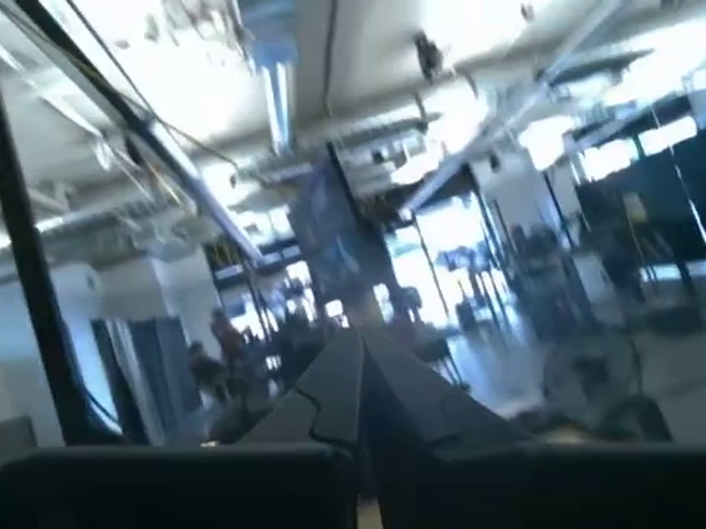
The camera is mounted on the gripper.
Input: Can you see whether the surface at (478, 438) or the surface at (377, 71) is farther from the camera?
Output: The surface at (377, 71)
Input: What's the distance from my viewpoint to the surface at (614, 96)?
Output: 14.4ft
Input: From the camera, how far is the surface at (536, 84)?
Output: 13.7ft
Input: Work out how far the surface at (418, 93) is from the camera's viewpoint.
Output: 13.3ft
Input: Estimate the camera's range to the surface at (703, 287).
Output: 12.6ft
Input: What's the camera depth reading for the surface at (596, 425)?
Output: 2.3ft
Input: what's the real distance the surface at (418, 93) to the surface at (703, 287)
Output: 8.8ft
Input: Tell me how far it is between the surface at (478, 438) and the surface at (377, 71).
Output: 12.5ft
